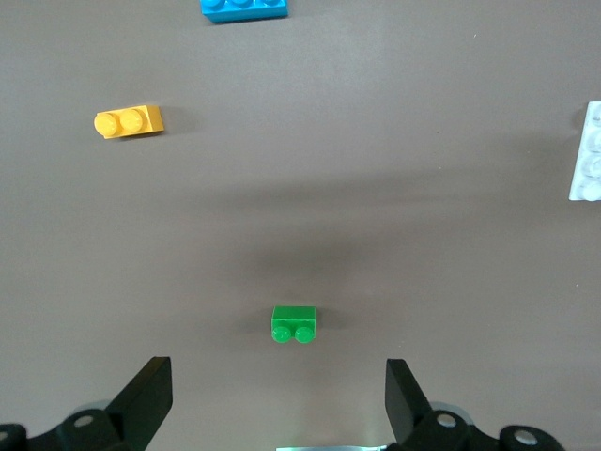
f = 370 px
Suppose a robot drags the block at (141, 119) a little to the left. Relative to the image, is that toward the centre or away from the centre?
away from the centre
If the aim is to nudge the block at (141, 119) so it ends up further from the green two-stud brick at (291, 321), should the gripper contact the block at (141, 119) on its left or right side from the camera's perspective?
right
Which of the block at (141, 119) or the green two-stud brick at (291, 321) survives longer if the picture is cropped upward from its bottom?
the block
